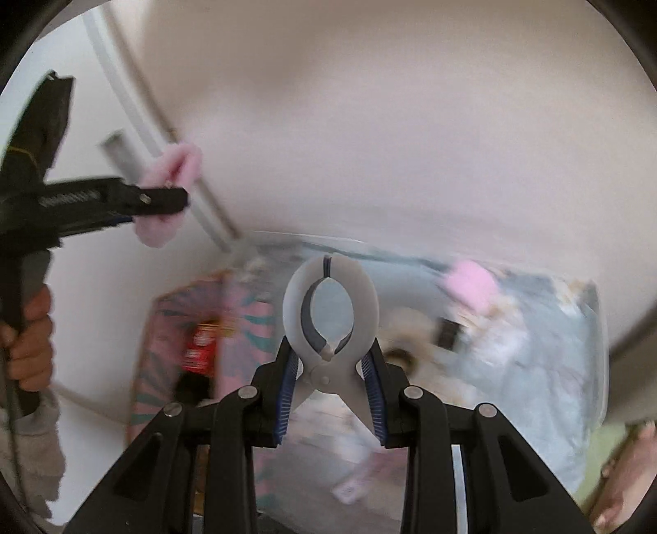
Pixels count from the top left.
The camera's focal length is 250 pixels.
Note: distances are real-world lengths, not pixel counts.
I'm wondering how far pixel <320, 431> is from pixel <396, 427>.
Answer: 9.3in.
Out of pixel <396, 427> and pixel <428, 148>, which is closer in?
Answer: Pixel <396, 427>.
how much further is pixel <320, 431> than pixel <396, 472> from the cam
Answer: 2.3in.
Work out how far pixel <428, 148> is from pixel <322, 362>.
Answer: 8.7in.
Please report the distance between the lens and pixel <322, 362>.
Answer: 3.9in.
